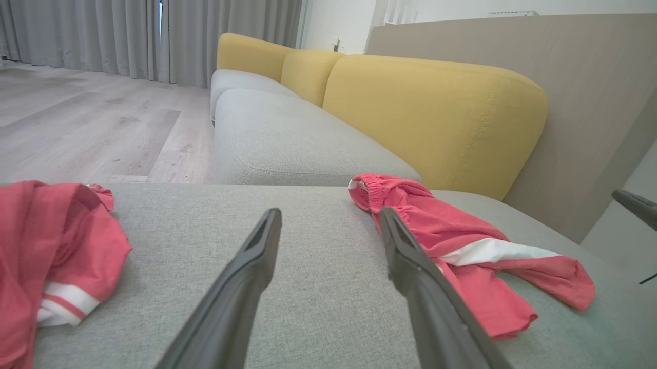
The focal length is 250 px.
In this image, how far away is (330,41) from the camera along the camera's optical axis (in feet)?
7.342

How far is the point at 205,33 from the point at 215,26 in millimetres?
140

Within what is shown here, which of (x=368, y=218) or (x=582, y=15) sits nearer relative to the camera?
(x=368, y=218)

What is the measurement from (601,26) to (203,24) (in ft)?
11.052

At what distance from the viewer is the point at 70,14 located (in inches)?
89.82

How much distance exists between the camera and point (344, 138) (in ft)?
2.618

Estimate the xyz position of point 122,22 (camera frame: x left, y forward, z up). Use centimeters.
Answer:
(214.7, 247.6, 181.1)

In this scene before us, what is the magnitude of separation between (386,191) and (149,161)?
4.009 feet

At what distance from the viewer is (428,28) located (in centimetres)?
122.4

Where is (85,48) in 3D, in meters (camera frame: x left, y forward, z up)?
(2.515, 2.442, 1.537)

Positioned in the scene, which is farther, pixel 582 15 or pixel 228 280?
pixel 582 15

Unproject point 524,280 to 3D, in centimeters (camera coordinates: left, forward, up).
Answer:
(-23.6, 29.6, -10.2)

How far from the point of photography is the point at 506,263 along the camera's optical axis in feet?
0.902

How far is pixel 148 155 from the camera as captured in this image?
3.869ft

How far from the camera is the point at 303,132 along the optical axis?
73.2cm

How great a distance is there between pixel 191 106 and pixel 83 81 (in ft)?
3.466

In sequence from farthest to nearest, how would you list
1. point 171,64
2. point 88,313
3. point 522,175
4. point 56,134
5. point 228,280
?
point 171,64 → point 56,134 → point 522,175 → point 88,313 → point 228,280

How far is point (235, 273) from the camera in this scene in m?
0.072

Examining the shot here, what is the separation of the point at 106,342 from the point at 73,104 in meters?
2.185

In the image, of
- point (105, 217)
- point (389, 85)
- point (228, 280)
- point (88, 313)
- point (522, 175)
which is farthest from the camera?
point (389, 85)

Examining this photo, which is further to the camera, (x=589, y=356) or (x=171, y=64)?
(x=171, y=64)

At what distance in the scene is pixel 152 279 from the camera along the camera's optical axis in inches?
7.26

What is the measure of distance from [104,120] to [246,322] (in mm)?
1962
